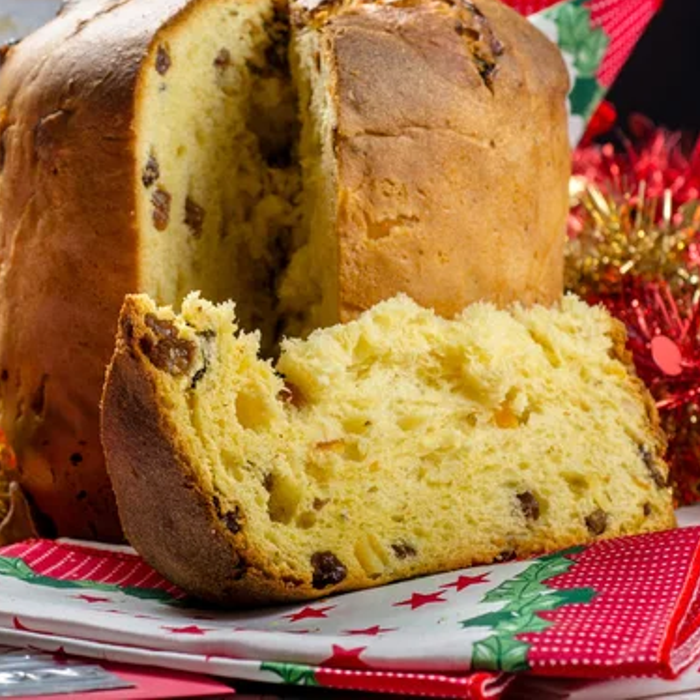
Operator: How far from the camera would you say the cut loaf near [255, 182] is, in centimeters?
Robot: 62.6 centimeters
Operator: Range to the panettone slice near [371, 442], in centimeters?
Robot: 57.0 centimeters
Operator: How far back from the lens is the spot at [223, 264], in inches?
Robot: 24.6 inches
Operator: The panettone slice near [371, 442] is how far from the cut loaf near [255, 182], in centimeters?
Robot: 9.6 centimeters
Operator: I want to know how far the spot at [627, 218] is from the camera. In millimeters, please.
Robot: 741 millimeters
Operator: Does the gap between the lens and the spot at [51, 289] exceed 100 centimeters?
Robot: No
